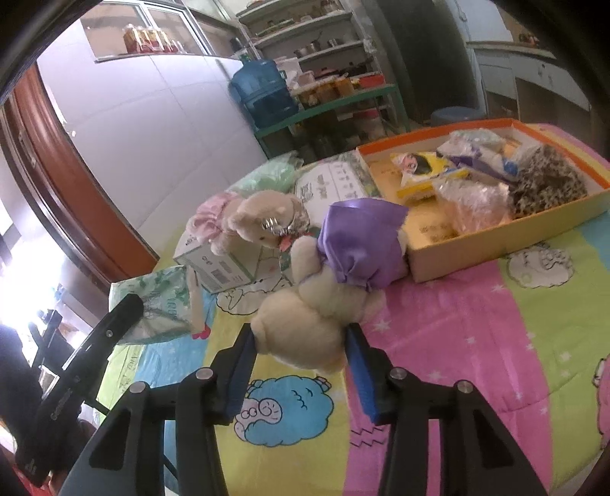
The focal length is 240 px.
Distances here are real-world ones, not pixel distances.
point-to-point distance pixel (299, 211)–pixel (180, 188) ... 55 cm.
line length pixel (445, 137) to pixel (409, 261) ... 26 cm.
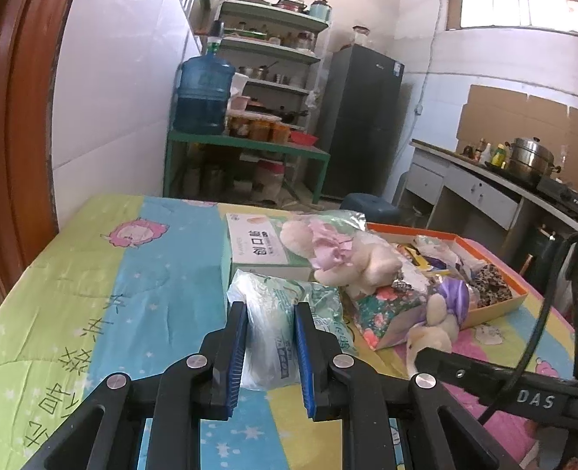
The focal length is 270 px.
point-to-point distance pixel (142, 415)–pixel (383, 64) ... 262 cm.
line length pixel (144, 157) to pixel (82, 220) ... 55 cm.
